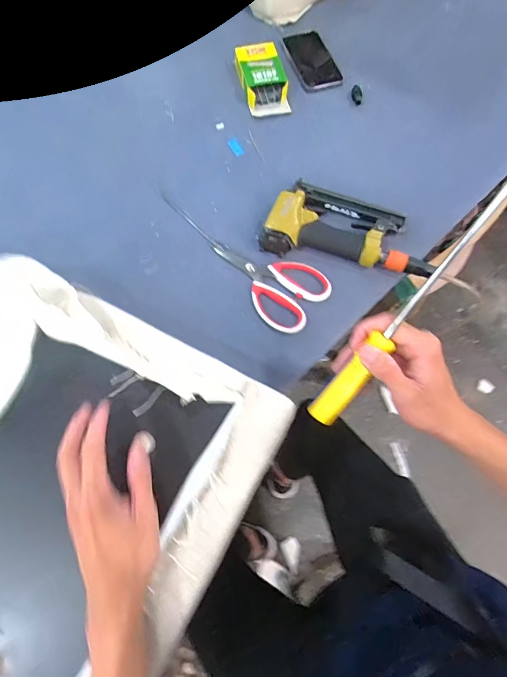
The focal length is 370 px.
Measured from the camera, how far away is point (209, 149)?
64.1cm

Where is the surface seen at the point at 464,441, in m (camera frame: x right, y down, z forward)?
(0.197, 0.096, 0.345)

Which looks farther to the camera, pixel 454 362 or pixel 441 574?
pixel 454 362

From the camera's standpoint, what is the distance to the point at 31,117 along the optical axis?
657mm

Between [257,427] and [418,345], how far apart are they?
182 millimetres

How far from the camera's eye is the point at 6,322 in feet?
1.442

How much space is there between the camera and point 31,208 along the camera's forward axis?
1.914ft

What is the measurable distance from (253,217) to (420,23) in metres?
0.669

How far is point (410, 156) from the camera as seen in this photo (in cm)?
67.7

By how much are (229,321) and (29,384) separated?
0.253 m

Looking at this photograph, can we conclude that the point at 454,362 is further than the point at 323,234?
Yes

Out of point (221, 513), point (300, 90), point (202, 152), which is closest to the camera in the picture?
point (221, 513)

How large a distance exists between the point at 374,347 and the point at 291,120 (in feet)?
1.771

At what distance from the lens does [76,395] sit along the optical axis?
1.390 ft

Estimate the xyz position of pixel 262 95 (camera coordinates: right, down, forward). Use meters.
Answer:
(0.016, -0.446, 0.678)

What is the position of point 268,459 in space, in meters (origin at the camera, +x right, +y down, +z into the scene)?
(0.016, 0.129, 0.394)

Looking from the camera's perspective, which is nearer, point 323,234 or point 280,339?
point 280,339

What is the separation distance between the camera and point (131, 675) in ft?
0.936

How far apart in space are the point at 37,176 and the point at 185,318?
1.212 ft

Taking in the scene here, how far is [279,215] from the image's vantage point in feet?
1.788

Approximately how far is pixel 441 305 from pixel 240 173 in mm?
1051

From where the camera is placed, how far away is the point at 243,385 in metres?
0.416

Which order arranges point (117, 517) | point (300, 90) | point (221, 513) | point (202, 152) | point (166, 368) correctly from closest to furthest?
point (117, 517) → point (221, 513) → point (166, 368) → point (202, 152) → point (300, 90)
